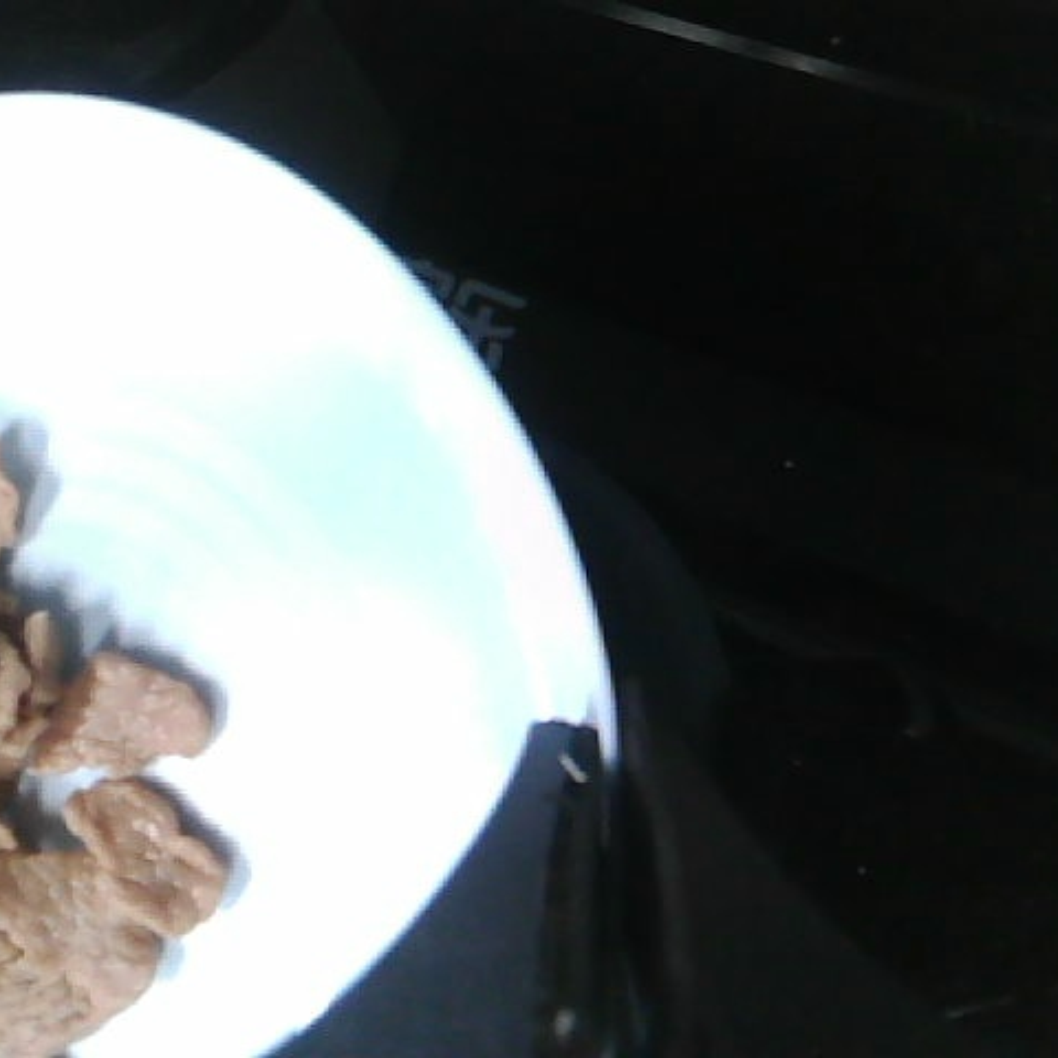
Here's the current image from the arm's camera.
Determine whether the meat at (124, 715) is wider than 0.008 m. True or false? True
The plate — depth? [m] I'd estimate 0.136 m.
